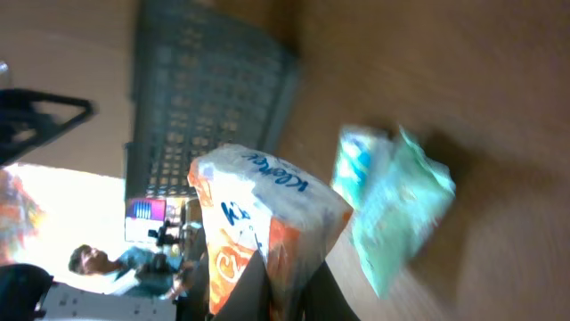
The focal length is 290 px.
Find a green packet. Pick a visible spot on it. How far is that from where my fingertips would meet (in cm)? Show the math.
Where the fingertips would meet: pixel (281, 265), depth ≈ 9.5 cm
Green packet: pixel (411, 195), depth ≈ 21.1 cm
Ahead = object depth - fingertip depth = 21.1 - 9.5 = 11.6 cm
Right of the fingertips ≈ 9.5 cm
Down from the fingertips ≈ -0.8 cm
Total distance = √(ahead² + right² + down²) = √(11.6² + 9.5² + (-0.8)²) = 15.0 cm
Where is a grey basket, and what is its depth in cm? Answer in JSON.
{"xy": [215, 78], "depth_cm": 50.1}
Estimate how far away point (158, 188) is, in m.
0.59
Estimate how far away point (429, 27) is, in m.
0.27
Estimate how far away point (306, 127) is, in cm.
48.8
